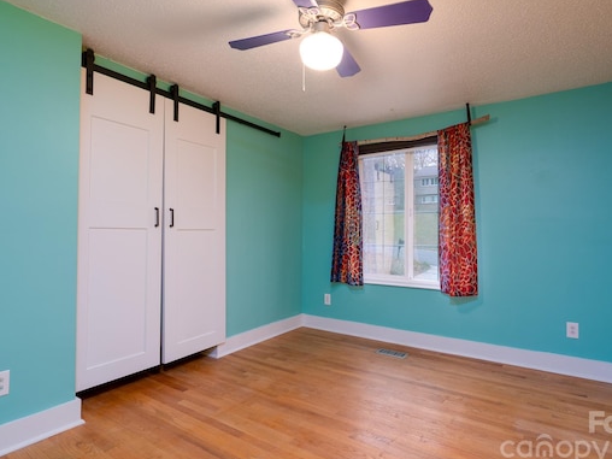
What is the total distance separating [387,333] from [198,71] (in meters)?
3.01

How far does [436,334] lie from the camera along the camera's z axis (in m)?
3.34

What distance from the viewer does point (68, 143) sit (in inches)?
84.7

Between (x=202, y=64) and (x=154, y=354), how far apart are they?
2210 mm

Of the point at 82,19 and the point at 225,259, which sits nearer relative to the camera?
the point at 82,19

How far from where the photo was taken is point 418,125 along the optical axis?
3.48 metres

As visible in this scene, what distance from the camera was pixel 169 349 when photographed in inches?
113

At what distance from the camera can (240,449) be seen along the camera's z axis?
1.89 metres

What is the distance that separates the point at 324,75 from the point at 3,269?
232 centimetres

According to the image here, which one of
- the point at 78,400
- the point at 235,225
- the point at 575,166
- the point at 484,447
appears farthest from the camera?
the point at 235,225

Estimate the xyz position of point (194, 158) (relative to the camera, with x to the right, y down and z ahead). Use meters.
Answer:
(-0.95, -0.62, 3.04)

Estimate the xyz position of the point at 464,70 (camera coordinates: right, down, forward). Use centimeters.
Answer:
(117, -117, 244)

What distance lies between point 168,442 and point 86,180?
168cm

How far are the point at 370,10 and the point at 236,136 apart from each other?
2.19 meters

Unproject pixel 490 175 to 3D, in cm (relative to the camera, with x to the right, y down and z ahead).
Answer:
(172, -50, 308)

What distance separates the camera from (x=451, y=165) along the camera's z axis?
316cm

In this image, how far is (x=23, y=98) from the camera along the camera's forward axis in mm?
1992

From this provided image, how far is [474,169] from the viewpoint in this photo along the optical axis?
3.15 m

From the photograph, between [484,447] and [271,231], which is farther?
[271,231]

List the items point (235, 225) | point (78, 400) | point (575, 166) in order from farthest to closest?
point (235, 225) → point (575, 166) → point (78, 400)

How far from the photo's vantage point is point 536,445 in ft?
5.95

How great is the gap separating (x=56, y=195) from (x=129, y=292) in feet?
2.74

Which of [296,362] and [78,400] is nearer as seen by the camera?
[78,400]
